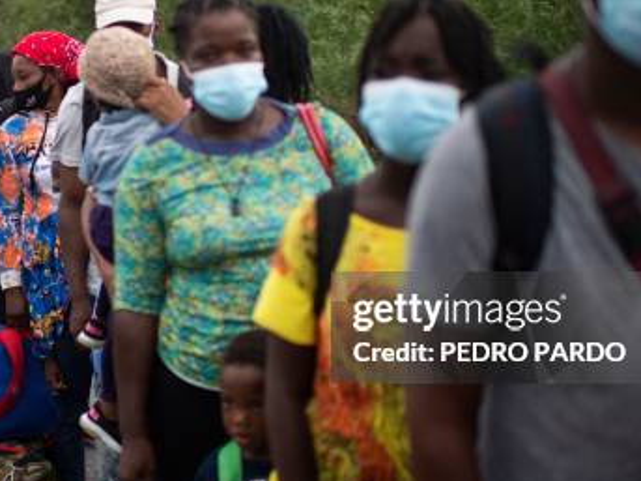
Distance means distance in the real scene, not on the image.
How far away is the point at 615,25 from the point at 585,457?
0.59 m

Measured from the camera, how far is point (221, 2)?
3.84m

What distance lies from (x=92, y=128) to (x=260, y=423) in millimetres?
1586

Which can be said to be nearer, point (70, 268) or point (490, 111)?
point (490, 111)

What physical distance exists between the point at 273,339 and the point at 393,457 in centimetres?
32

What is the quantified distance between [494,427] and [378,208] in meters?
0.70

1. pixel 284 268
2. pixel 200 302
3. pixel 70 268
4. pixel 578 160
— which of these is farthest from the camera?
pixel 70 268

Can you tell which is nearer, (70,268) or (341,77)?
(70,268)

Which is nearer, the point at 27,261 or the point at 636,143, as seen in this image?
the point at 636,143

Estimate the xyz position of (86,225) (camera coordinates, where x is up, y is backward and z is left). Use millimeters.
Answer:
(48, -4983, 765)

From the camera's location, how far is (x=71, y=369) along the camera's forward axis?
618 centimetres

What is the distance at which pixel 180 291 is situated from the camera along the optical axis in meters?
3.73

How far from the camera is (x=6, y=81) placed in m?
7.38

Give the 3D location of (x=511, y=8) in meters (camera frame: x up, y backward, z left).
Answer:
(1.31, -8.70, -1.08)

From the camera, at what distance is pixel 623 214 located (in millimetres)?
2077

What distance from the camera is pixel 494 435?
7.34ft

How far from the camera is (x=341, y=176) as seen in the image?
3.69 metres

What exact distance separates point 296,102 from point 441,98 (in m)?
1.73

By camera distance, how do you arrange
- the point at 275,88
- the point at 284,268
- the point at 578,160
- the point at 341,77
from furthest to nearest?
the point at 341,77, the point at 275,88, the point at 284,268, the point at 578,160

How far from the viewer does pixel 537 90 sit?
2134mm

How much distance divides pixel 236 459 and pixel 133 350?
378 mm

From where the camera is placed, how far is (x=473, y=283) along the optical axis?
218 centimetres

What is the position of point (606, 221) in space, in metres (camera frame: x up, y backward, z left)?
(0.03, -2.08, -0.38)
